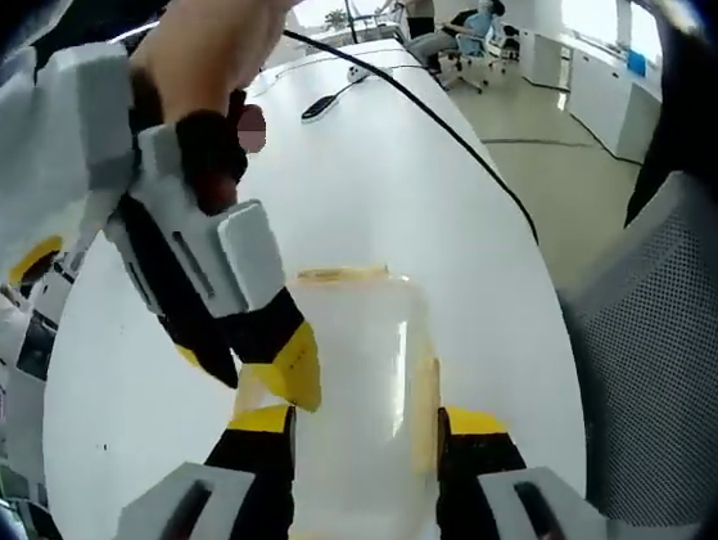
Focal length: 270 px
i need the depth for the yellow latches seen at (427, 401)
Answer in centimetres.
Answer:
Its depth is about 18.6 cm.
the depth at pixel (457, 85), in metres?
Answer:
Depth: 2.438 m.
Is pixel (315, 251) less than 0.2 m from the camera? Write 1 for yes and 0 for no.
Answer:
0
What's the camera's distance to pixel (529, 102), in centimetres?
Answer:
Looks like 203.3 cm.
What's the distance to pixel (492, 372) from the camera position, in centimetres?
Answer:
18.4 cm, roughly.
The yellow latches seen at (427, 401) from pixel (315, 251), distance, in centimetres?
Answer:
That's roughly 19.2 cm.
